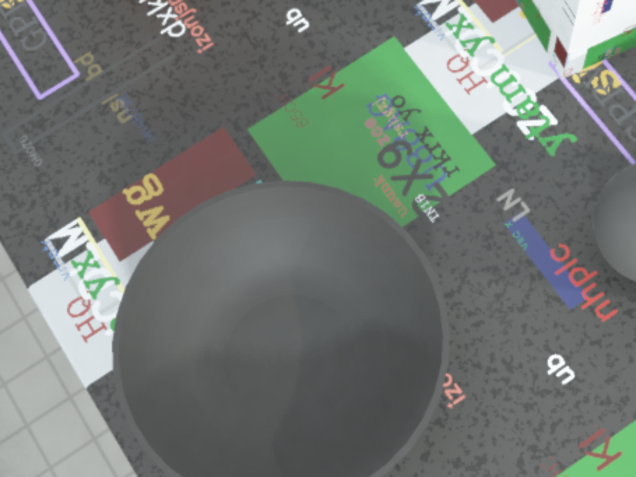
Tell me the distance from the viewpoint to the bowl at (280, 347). 54.0 cm.
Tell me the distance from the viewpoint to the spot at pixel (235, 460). 51.3 cm.
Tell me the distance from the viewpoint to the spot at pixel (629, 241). 49.6 cm.
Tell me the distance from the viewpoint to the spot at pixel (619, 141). 56.0 cm.
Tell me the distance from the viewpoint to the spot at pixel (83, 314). 55.9 cm.
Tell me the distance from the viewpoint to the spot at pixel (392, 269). 52.4 cm.
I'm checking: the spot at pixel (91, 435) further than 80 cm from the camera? Yes.
